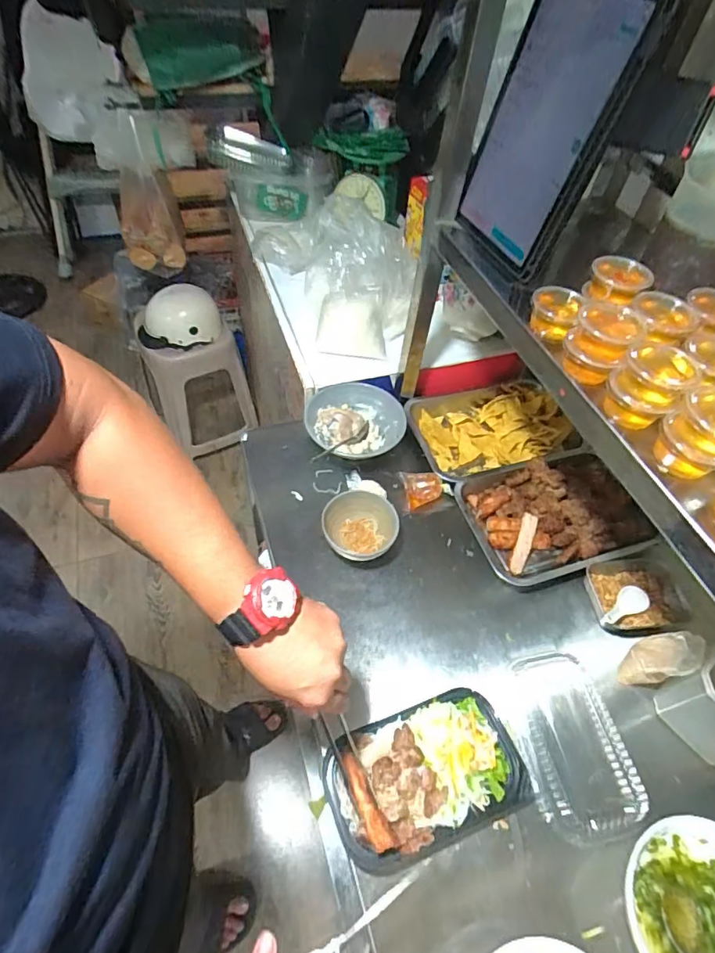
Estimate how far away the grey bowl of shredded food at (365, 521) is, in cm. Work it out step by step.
Edges: (321, 525), (400, 525)
True size ≈ 12.3 cm
Size in pixels = 400 - 321 = 79 px
Focal length ≈ 490 px
Distance from the camera = focal length × true size / size in pixels = 490 × 12.3 / 79 = 76.3 cm
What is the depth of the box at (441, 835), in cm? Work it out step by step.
Edges: (335, 824), (509, 734)
True size ≈ 22.8 cm
Size in pixels = √((509 - 335)² + (824 - 734)²) = 196 px
Distance from the camera = focal length × true size / size in pixels = 490 × 22.8 / 196 = 57.0 cm
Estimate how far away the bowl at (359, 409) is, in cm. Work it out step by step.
Edges: (303, 421), (407, 421)
True size ≈ 18.7 cm
Size in pixels = 407 - 303 = 104 px
Distance from the camera = focal length × true size / size in pixels = 490 × 18.7 / 104 = 88.1 cm
